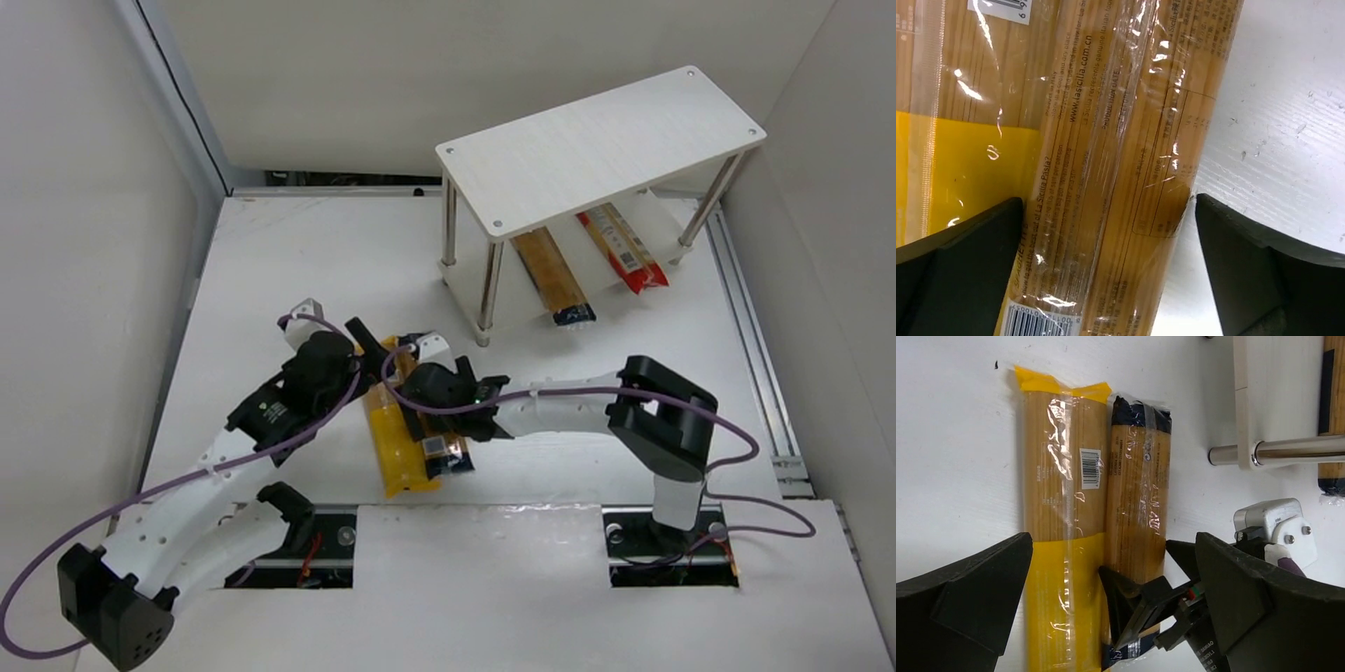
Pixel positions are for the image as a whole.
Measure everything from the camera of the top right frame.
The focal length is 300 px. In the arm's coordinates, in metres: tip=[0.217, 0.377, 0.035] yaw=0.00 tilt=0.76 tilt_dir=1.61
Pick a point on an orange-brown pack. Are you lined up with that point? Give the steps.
Orange-brown pack: at (1126, 145)
Spot straight below the gripper: (1109, 201)
Gap right in the image ≈ 0.009 m
Gap up in the image ≈ 0.029 m
Image right, in the arm's axes = (cos(yaw), sin(yaw)) = (cos(0.00), sin(0.00)) = (1.000, 0.000)
Image up, in the arm's axes = (-sin(yaw), cos(yaw)) = (0.000, 1.000)
Move = gap right · image right + gap up · image up = 0.009 · (1.000, 0.000) + 0.029 · (0.000, 1.000) = (0.009, 0.029) m
New position = tip + move = (0.217, 0.377) + (0.009, 0.029) = (0.226, 0.406) m
Distance to move = √(0.009² + 0.029²) = 0.030 m
Lined up (within 0.02 m)? 0.030 ≥ 0.02, so no
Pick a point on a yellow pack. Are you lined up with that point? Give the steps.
Yellow pack: at (943, 152)
Spot straight below the gripper: (1109, 201)
Gap right in the image ≈ -0.070 m
Gap up in the image ≈ 0.027 m
Image right, in the arm's axes = (cos(yaw), sin(yaw)) = (cos(0.00), sin(0.00)) = (1.000, 0.000)
Image up, in the arm's axes = (-sin(yaw), cos(yaw)) = (0.000, 1.000)
Move = gap right · image right + gap up · image up = -0.070 · (1.000, 0.000) + 0.027 · (0.000, 1.000) = (-0.070, 0.027) m
New position = tip + move = (0.217, 0.377) + (-0.070, 0.027) = (0.147, 0.404) m
Distance to move = √((-0.070)² + 0.027²) = 0.075 m
Lined up (within 0.02 m)? 0.075 ≥ 0.02, so no
